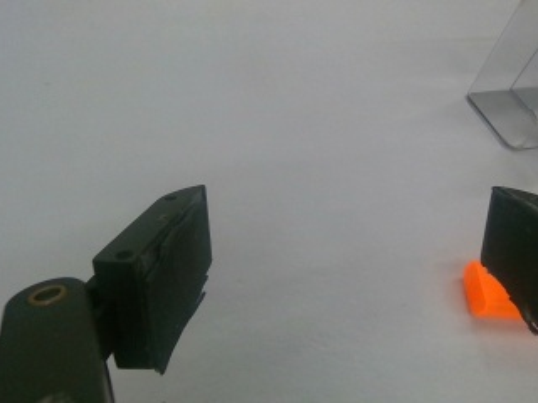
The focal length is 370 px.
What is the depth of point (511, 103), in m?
0.26
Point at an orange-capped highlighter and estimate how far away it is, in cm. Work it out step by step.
Pixel: (491, 304)
Edges: (466, 267), (497, 316)
Apparent span = √((497 − 466)² + (316 − 267)²) = 58 px
Physical span ≈ 2.4 cm
Depth = focal length × physical span / apparent span = 370 × 2.4 / 58 = 15.3 cm
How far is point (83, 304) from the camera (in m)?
0.06
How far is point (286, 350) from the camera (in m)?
0.14
